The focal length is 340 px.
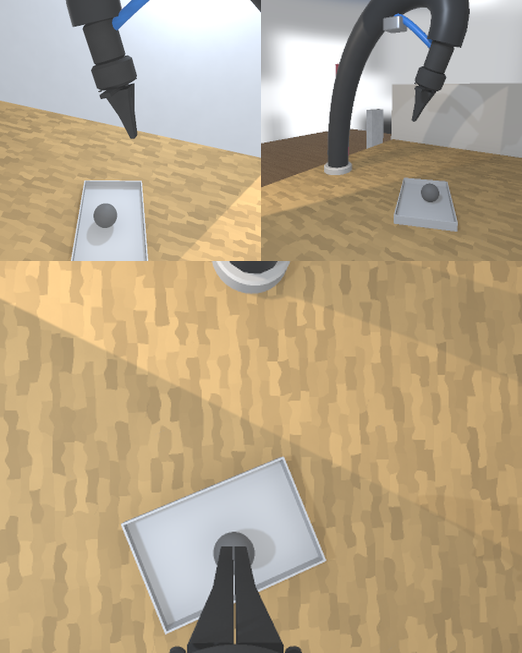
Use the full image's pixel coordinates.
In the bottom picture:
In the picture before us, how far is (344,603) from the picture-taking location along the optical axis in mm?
398

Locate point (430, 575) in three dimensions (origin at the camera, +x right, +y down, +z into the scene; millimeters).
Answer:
(195, 137, 421)

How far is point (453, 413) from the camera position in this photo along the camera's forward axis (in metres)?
0.439

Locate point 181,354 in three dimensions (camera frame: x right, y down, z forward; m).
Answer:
(-0.090, -0.114, 0.375)

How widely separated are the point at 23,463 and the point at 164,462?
14.7 cm

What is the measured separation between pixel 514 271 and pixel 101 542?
58.9 cm

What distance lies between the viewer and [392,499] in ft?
1.367

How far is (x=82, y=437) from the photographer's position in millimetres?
349

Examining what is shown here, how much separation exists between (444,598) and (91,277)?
541 millimetres

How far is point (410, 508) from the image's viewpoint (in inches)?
16.56

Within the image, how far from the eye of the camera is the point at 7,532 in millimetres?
328

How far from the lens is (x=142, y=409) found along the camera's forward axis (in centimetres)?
36.3

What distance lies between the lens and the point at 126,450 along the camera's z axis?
358 millimetres
